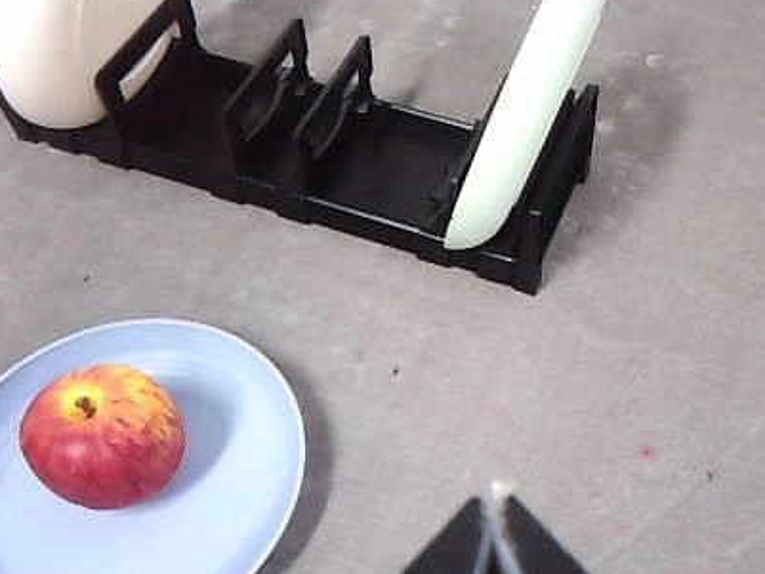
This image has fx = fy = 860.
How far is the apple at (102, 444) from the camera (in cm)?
43.3
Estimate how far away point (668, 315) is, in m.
0.547
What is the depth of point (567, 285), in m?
0.560
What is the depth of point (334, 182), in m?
0.599
